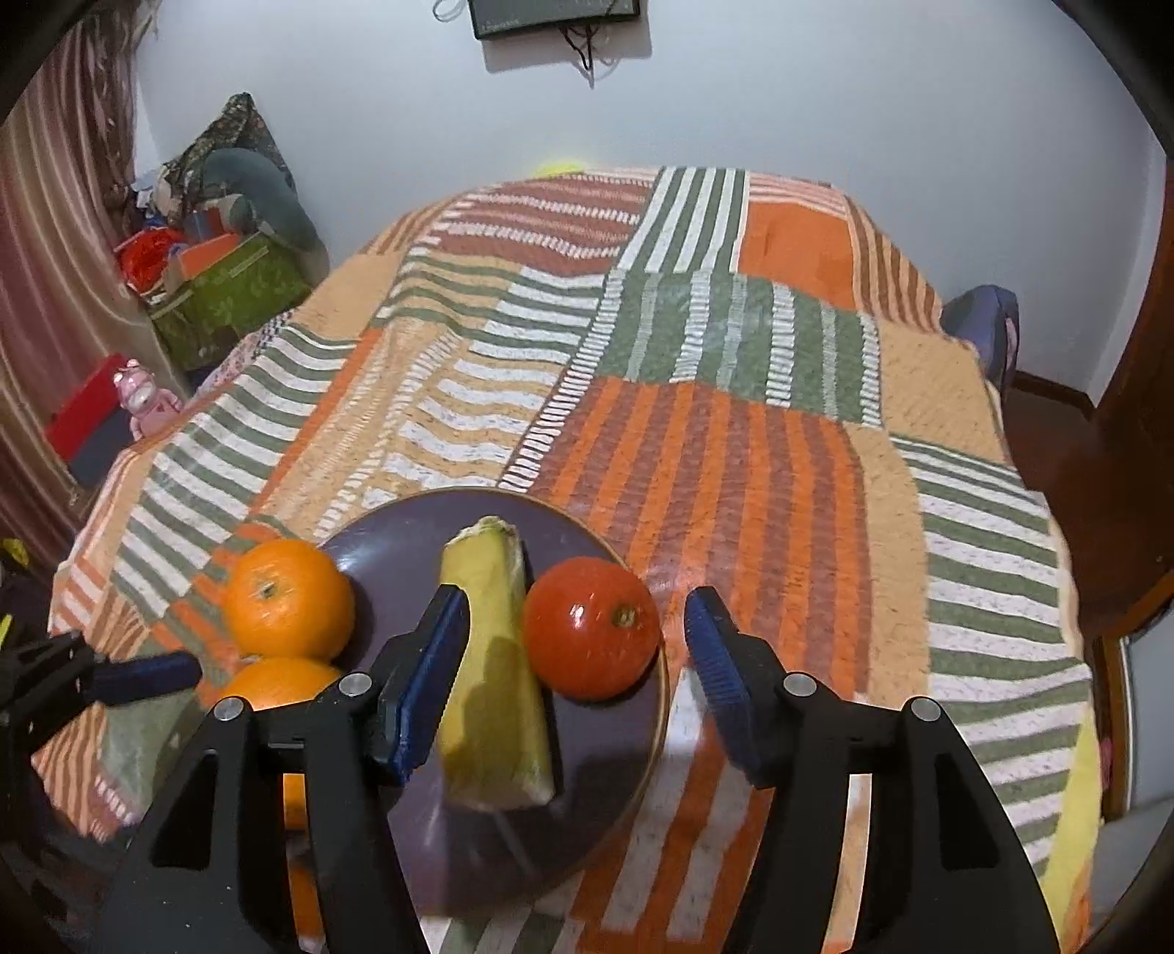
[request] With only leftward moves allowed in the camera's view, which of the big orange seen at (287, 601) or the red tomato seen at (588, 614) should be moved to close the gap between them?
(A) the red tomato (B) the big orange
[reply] A
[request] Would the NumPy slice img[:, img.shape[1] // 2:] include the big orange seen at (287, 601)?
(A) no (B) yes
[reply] A
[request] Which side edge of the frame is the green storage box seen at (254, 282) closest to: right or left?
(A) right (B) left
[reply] B
